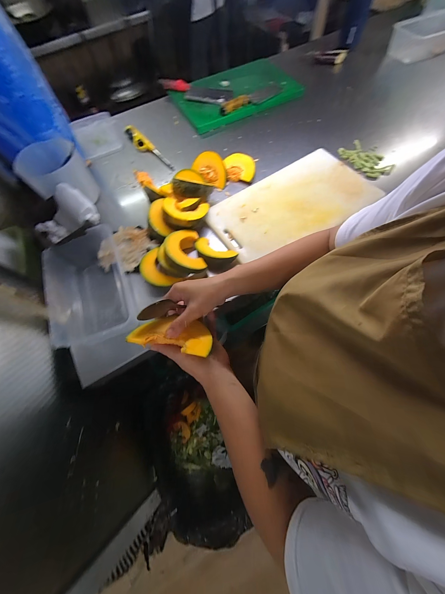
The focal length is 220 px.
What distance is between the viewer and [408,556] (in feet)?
0.383

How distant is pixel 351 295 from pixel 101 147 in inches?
38.15

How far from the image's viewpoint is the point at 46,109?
582mm

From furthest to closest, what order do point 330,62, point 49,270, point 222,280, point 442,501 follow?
point 330,62, point 49,270, point 222,280, point 442,501

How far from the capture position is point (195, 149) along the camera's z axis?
76.5 cm

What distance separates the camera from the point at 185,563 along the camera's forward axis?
95.4 cm

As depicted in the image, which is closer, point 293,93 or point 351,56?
point 293,93

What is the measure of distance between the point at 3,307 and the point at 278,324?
1.587ft

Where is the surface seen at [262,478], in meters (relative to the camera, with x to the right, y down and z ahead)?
(0.047, 0.213, 0.256)

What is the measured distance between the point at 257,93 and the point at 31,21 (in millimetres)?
2169

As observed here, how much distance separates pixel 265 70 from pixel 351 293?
3.874 feet

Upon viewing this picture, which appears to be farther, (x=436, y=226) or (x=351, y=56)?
(x=351, y=56)

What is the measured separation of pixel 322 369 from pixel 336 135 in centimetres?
92.2

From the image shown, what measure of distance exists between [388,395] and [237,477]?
8.37 inches

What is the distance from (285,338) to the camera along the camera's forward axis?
26.2 cm

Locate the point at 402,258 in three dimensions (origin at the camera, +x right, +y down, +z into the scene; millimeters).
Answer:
(156, -33, 189)

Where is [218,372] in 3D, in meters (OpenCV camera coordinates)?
(-0.006, 0.114, 0.329)

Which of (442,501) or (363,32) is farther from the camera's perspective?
(363,32)

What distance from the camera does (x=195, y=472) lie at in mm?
700

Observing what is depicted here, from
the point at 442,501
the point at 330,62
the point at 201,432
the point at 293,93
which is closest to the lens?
the point at 442,501

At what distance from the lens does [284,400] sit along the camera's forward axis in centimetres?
22.5

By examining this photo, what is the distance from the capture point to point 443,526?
117 mm

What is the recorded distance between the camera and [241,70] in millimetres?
925
